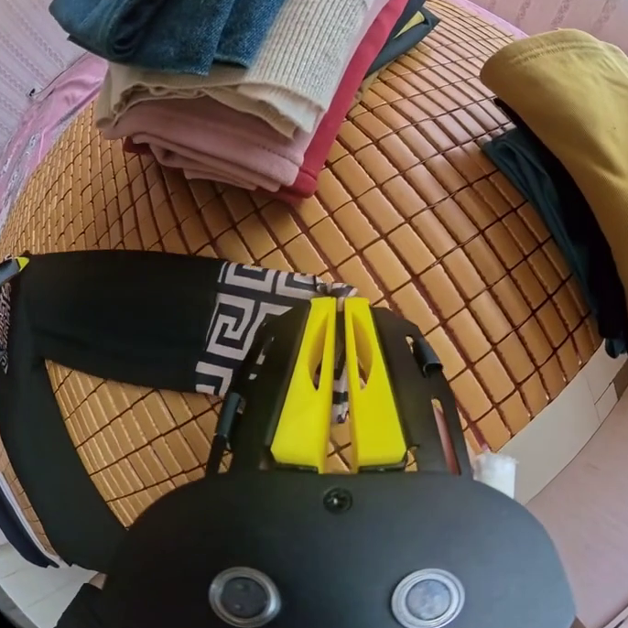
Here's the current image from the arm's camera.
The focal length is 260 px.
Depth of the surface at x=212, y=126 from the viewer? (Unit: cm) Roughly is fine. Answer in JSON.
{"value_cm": 11}
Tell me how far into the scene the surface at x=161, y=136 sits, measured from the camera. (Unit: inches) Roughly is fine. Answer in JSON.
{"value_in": 4}
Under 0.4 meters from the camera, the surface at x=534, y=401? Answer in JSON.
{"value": true}
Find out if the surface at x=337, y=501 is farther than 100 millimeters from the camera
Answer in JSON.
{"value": false}
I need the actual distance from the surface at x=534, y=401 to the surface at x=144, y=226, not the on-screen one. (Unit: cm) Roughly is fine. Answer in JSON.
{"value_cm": 41}
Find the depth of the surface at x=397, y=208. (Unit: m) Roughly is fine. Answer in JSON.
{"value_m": 0.19}
